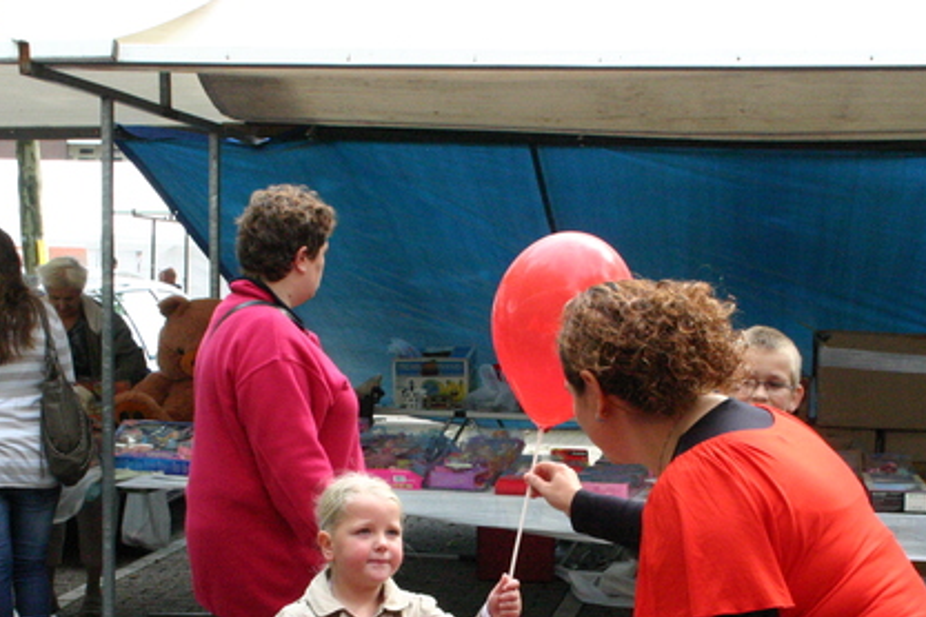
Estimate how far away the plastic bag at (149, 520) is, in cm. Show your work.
Edges: (148, 491), (148, 551)
True size ≈ 37.0 cm
Size in the image = 551 - 491 = 60 px
Focal length ≈ 1290 px
Depth = focal length · true size / size in the image = 1290 · 37.0 / 60 = 795.5 cm
